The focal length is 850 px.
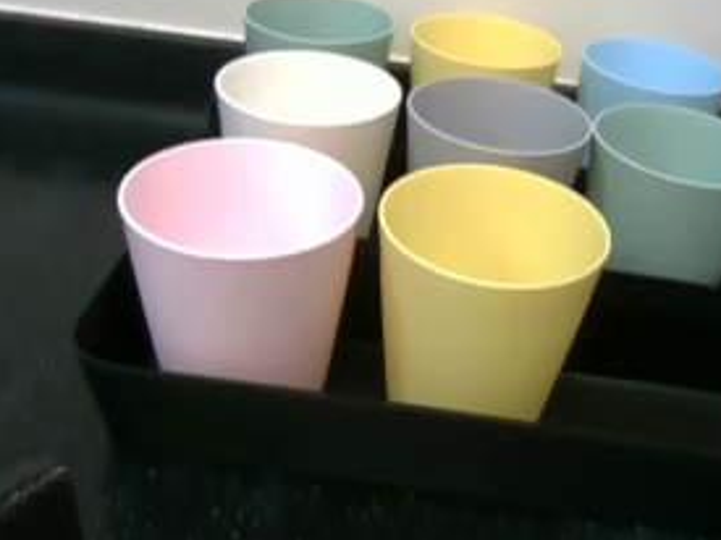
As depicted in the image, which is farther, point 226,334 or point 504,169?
point 504,169

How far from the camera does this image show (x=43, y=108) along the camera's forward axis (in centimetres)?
53.6

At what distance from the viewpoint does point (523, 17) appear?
49.2cm

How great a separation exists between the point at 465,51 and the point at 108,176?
0.675ft

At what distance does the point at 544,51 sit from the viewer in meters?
0.454

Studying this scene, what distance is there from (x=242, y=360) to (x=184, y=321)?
0.072 feet

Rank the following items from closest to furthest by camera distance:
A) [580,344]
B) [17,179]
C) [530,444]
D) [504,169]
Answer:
[530,444]
[504,169]
[580,344]
[17,179]

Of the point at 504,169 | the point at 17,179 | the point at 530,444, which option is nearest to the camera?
the point at 530,444

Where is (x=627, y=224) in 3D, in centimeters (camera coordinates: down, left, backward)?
(-1.9, -10.9, -33.7)

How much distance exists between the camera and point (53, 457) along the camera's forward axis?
0.300 metres

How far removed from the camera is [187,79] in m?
0.535

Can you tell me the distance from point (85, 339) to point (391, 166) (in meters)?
0.160

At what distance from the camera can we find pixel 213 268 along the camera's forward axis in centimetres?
25.2

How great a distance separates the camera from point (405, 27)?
50.7 cm

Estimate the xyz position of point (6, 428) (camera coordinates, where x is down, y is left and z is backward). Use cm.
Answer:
(5.6, 12.4, -31.1)

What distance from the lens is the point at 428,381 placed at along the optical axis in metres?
0.280

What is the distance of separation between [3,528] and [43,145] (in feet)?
1.461

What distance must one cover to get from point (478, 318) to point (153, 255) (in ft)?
0.326

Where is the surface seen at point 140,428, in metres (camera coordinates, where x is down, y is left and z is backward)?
(0.053, 0.073, -0.291)

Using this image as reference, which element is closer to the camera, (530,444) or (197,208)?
(530,444)

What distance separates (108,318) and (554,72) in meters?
0.260

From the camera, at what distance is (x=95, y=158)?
0.488m

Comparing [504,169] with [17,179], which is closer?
[504,169]
